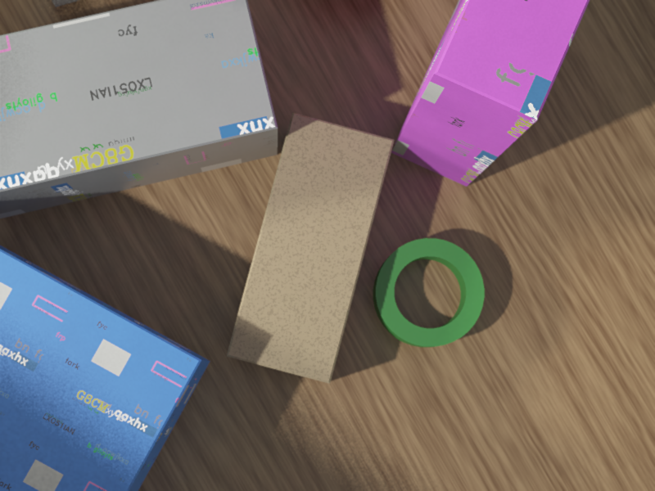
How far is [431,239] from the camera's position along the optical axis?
0.642 meters

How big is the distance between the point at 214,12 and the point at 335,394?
18.1 cm

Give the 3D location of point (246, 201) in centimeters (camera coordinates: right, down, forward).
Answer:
(-3.7, -2.0, 66.0)

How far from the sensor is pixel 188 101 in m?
0.587

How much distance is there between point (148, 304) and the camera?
2.146 ft

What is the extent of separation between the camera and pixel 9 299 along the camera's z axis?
1.878ft

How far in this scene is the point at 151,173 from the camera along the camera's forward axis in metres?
0.626

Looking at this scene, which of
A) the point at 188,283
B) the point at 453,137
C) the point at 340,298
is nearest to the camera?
the point at 453,137

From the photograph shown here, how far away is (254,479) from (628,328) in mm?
183

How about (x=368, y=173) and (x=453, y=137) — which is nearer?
(x=453, y=137)

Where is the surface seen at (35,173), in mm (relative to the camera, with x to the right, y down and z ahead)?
(-117, -29, 582)

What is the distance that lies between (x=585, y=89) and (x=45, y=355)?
0.276m

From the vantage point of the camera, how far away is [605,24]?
673 mm

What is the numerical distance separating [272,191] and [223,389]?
9.7 centimetres

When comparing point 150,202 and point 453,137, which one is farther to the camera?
point 150,202

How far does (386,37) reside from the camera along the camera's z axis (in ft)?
2.194

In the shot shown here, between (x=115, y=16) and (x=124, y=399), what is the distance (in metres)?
0.155

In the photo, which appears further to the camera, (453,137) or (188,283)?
(188,283)

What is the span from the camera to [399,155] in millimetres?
663

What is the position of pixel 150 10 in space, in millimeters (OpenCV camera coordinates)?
(-72, -96, 589)

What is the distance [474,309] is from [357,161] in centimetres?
8.5

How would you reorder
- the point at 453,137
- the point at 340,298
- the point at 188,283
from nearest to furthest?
1. the point at 453,137
2. the point at 340,298
3. the point at 188,283

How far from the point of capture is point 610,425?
0.657m
